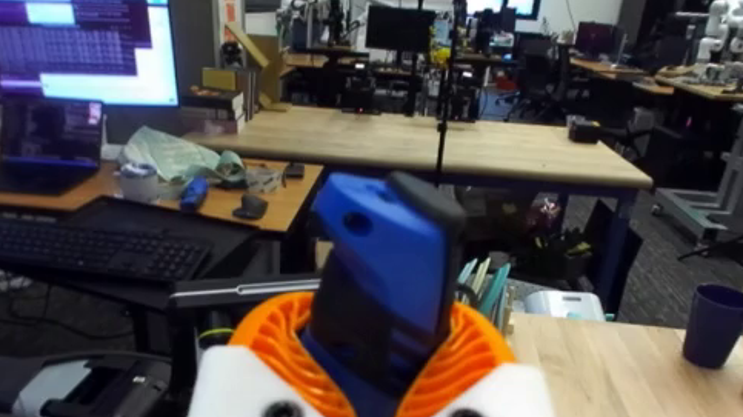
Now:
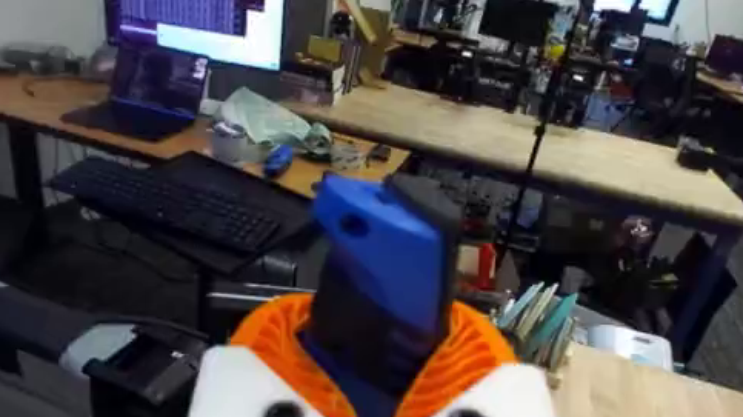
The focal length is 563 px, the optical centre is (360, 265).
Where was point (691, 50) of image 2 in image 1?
[560, 38]
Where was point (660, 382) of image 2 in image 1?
[596, 332]
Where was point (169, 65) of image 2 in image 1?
[61, 115]
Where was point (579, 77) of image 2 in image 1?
[468, 74]
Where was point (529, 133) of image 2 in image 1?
[433, 131]
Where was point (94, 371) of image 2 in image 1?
[54, 411]
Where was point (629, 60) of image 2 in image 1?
[508, 55]
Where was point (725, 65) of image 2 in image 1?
[592, 48]
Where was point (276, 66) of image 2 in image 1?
[174, 102]
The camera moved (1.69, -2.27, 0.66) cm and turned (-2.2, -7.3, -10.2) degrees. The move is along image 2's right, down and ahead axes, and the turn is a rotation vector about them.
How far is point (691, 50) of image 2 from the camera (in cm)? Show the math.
Same point in image 1: (560, 38)
Lens distortion: small
Without the rotation = (560, 38) rotated by (2.2, 7.3, 10.2) degrees = (692, 47)
Parallax in y = 47 − 50 = -3 px, too small to triangulate
Depth by eye ≈ 473.5 cm
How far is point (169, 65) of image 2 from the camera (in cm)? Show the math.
Same point in image 1: (61, 115)
Lens distortion: small
Without the rotation = (61, 115) rotated by (2.2, 7.3, 10.2) degrees = (175, 58)
Parallax in y = 58 − 65 = -7 px, too small to triangulate
Depth by eye ≈ 175.9 cm
